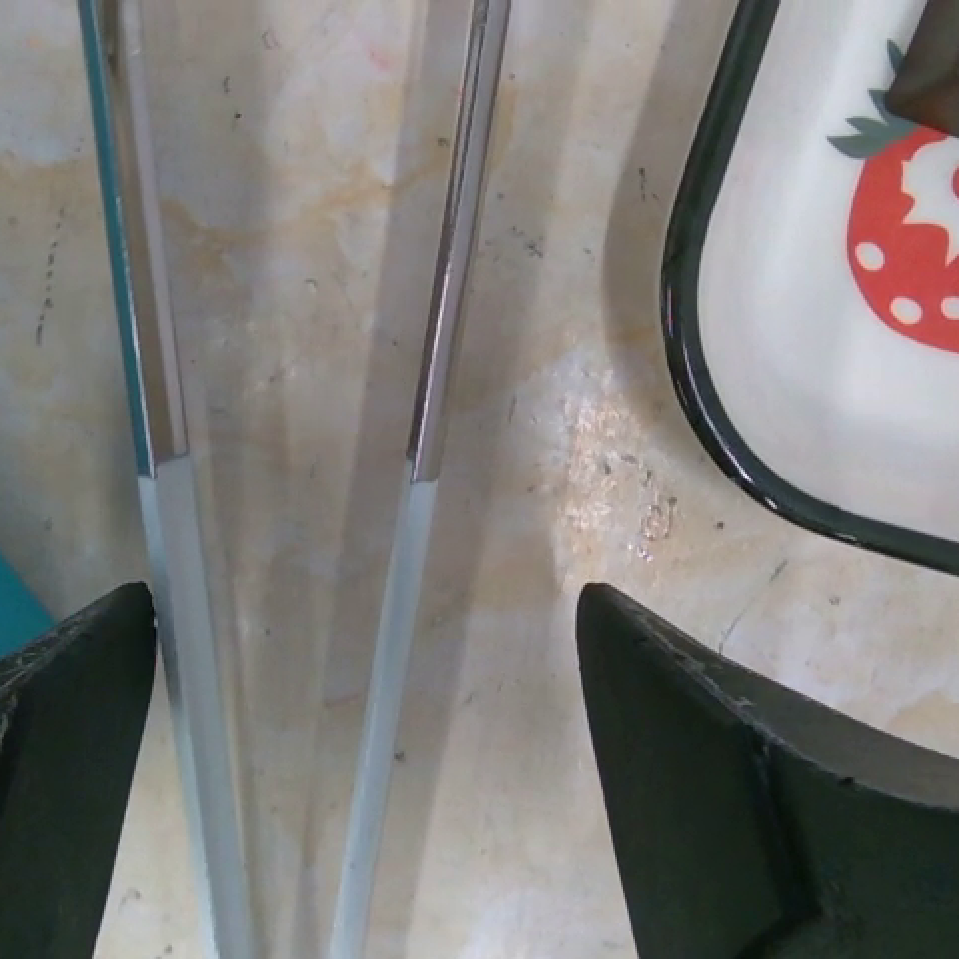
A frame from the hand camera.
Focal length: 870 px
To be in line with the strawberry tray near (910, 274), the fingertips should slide 3.9 inches right.
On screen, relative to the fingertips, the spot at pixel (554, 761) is lower.
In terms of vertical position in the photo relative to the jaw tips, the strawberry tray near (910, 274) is further up.
